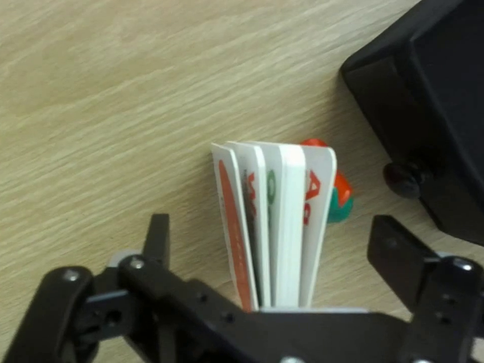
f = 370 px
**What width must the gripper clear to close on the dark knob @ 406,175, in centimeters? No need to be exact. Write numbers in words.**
two centimetres

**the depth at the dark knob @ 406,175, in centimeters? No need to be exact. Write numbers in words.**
twenty centimetres

